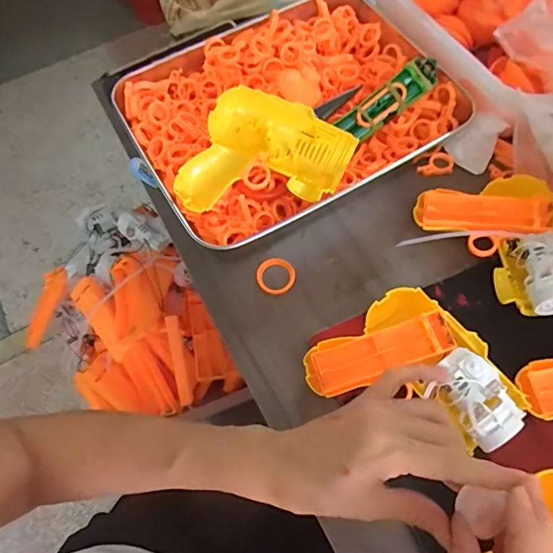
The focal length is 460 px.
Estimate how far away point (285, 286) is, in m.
0.427
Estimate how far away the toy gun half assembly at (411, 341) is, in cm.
35.4
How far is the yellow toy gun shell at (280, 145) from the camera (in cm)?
41.5
